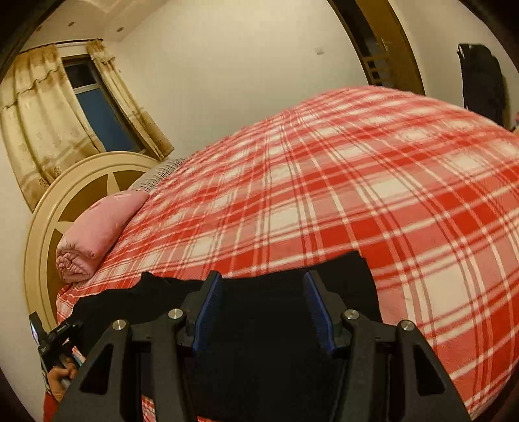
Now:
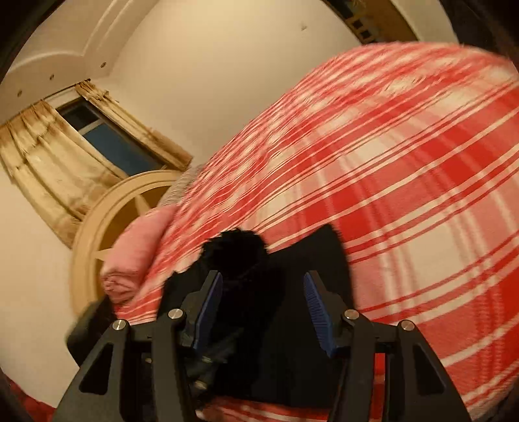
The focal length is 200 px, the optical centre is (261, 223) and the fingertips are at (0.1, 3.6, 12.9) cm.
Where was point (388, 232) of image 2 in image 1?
[409, 266]
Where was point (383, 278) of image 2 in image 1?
[404, 305]
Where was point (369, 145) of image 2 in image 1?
[387, 183]
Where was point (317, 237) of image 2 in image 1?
[344, 261]
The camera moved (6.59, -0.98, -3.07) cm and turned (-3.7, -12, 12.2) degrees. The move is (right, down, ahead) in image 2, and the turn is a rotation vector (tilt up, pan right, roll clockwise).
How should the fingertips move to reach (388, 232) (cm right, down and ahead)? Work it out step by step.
Same point in image 1: (409, 266)
Lens distortion: too large to triangulate
Estimated depth ≈ 15.2 cm
Right of the camera ≈ 11.3 cm
Down from the camera ≈ 0.8 cm
Offset = (right, down, depth) − fingertips = (11.3, 0.8, 15.2) − (0.1, 3.6, 12.9) = (11.2, -2.8, 2.3) cm
Between the fingers? no
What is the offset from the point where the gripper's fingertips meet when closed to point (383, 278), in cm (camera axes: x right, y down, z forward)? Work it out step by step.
Same point in image 1: (404, 305)
Lens distortion: too large to triangulate
Estimated depth ≈ 13.6 cm
Right of the camera ≈ 9.9 cm
Down from the camera ≈ 4.4 cm
Offset = (right, down, depth) − fingertips = (9.9, 4.4, 13.6) − (0.1, 3.6, 12.9) = (9.8, 0.8, 0.7) cm
Between the fingers? no
